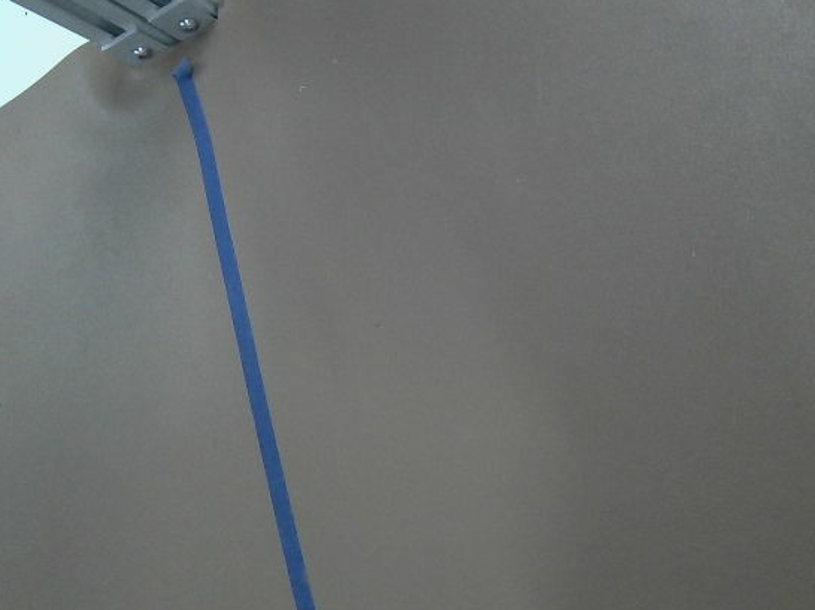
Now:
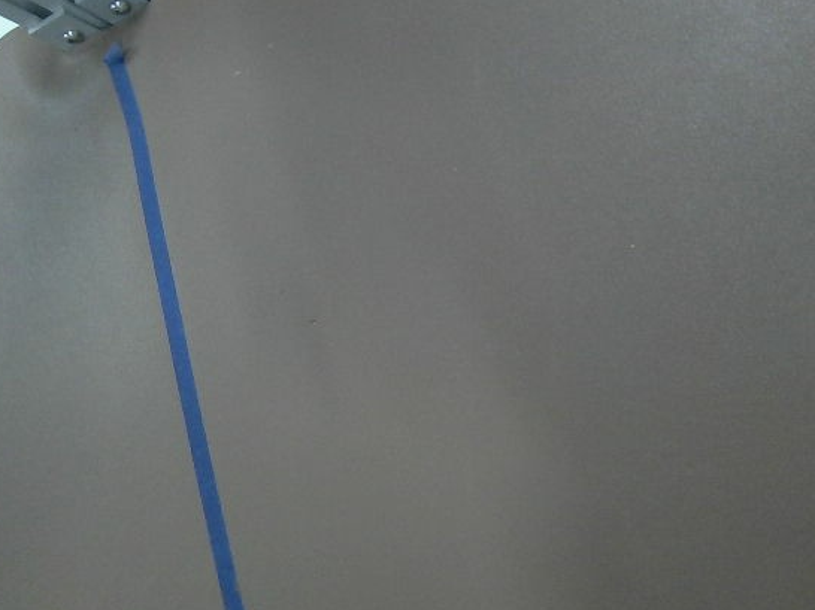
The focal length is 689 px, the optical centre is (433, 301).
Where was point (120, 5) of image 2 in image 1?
[188, 22]
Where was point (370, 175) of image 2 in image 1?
[435, 185]
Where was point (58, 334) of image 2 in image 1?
[129, 337]
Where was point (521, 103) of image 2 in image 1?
[583, 116]
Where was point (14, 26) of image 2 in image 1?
[84, 41]
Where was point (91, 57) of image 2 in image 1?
[160, 72]
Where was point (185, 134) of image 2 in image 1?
[252, 146]
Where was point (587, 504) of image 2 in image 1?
[650, 502]
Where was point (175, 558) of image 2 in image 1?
[245, 552]
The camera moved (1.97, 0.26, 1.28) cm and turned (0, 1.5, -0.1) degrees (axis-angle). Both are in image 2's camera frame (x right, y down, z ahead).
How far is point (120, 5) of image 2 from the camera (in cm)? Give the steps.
Match in image 1: (188, 22)
Lens distortion: small
With the camera's turn undone = (188, 22) rotated by (0, -1.5, 0.1) degrees = (168, 19)
Shift in x = 168 − 120 = 48 px
Pixels from centre = 168 − 433 = -265 px
Depth = (focal length × move right − pixels from centre × move ahead) ÷ shift = (689 × 1.97 − (-265) × 1.28) ÷ 48 = (1357.33 − (-339.2)) ÷ 48 = 1696.53 ÷ 48 = 35.3 cm
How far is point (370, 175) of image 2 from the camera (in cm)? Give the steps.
Match in image 1: (435, 185)
Lens distortion: small
With the camera's turn undone = (435, 185) rotated by (0, -1.5, 0.1) degrees = (417, 185)
Shift in x = 417 − 370 = 47 px
Pixels from centre = 417 − 433 = -16 px
Depth = (focal length × move right − pixels from centre × move ahead) ÷ shift = (689 × 1.97 − (-16) × 1.28) ÷ 47 = (1357.33 − (-20.48)) ÷ 47 = 1377.81 ÷ 47 = 29.3 cm
